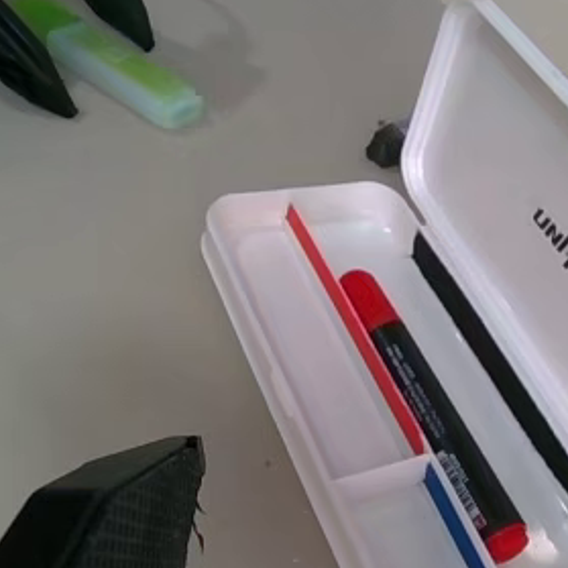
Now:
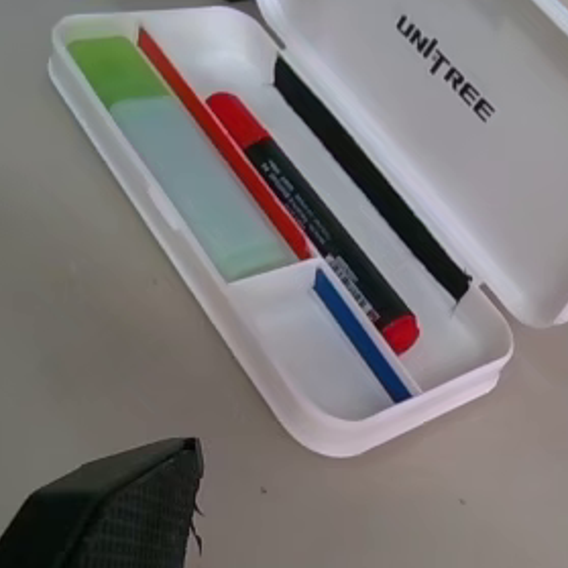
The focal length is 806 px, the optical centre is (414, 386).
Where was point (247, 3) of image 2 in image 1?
[395, 174]
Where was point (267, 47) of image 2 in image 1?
[409, 221]
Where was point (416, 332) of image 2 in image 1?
[523, 543]
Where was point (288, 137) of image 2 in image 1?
[417, 316]
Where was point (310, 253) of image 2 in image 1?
[423, 447]
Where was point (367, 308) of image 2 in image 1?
[474, 513]
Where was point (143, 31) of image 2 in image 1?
[291, 208]
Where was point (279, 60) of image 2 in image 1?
[419, 235]
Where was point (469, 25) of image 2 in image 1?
out of view
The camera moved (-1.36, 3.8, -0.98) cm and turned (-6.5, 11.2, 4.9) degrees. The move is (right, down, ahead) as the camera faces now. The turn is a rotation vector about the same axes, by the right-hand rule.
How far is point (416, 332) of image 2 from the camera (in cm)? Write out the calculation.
In image 1: (523, 543)
Lens distortion: small
Corrected for the turn = (523, 543) rotated by (6.5, -11.2, -4.9) degrees = (373, 446)
Shift in y = 446 - 332 = 114 px
Pixels from centre = 446 - 386 = 60 px
Depth = (focal length · move down - pixels from centre · move ahead) / shift = (806 · 3.8 - 60 · (-0.98)) / 114 = (3062.8 - (-58.8)) / 114 = 3121.6 / 114 = 27.4 cm
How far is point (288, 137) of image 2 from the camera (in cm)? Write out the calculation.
In image 1: (417, 316)
Lens distortion: small
Corrected for the turn = (417, 316) rotated by (6.5, -11.2, -4.9) degrees = (246, 227)
Shift in y = 227 - 137 = 90 px
Pixels from centre = 227 - 386 = -159 px
Depth = (focal length · move down - pixels from centre · move ahead) / shift = (806 · 3.8 - (-159) · (-0.98)) / 90 = (3062.8 - 155.82) / 90 = 2906.98 / 90 = 32.3 cm
